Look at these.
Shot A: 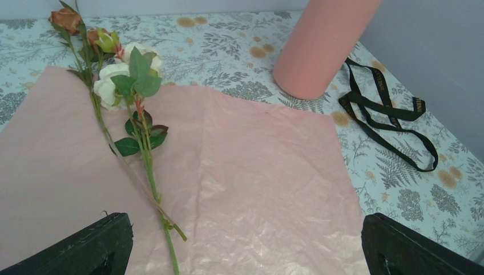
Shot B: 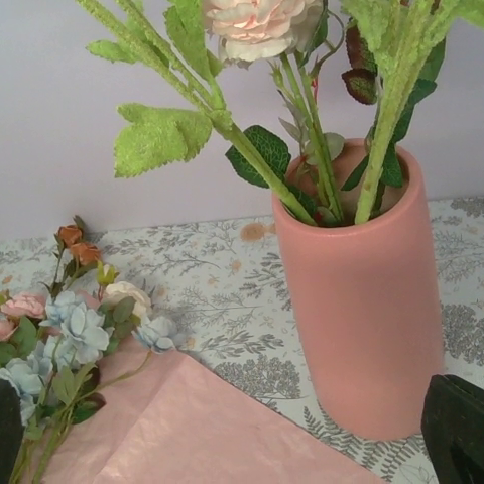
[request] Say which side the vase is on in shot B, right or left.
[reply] right
